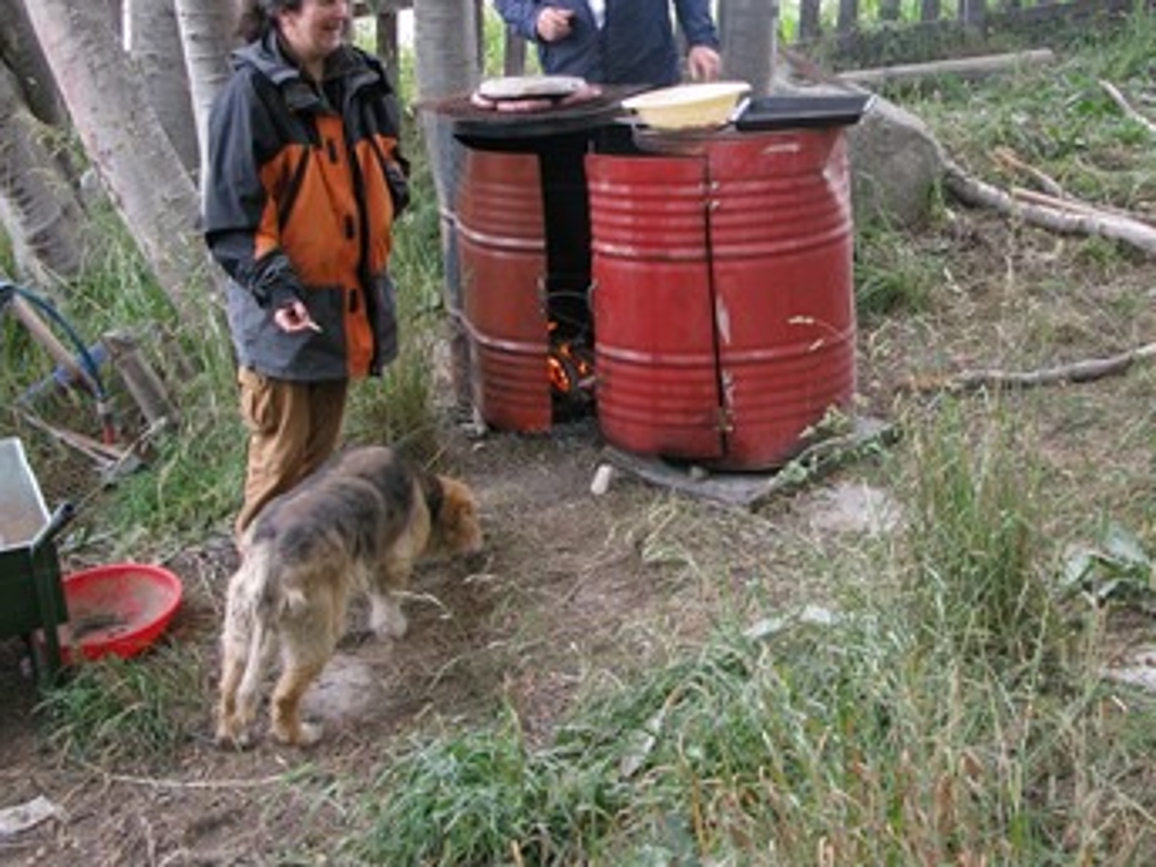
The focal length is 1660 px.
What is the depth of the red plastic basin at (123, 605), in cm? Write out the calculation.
Edge pixels: (64, 595), (183, 595)
Actual size ≈ 35.9 cm
Size in pixels = 183 - 64 = 119 px
Distance from the camera = focal length * actual size / size in pixels = 1660 * 35.9 / 119 = 500.8 cm
